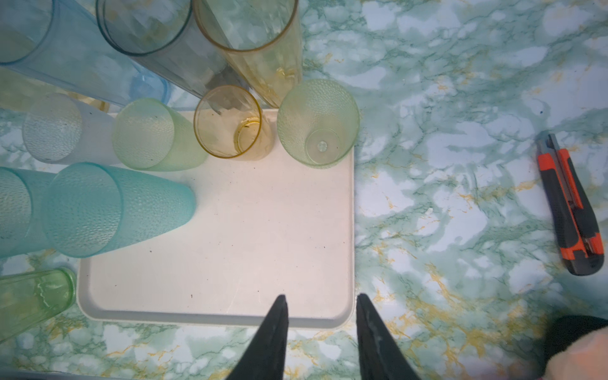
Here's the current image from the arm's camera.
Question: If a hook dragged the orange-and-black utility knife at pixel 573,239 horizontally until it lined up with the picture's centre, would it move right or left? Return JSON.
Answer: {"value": "left"}

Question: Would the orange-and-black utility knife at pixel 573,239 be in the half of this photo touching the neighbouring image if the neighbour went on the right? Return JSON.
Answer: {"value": "yes"}

